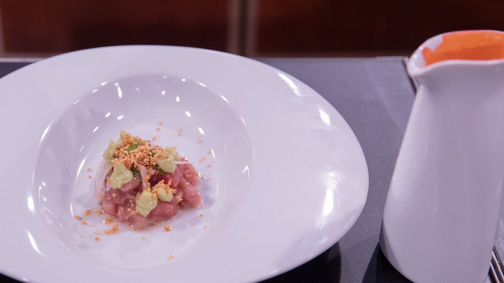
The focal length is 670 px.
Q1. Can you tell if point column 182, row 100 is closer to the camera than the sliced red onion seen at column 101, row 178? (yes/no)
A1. No.

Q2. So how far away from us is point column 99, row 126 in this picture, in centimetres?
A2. Roughly 43 centimetres.

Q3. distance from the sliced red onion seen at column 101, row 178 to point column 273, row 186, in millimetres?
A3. Roughly 104 millimetres.

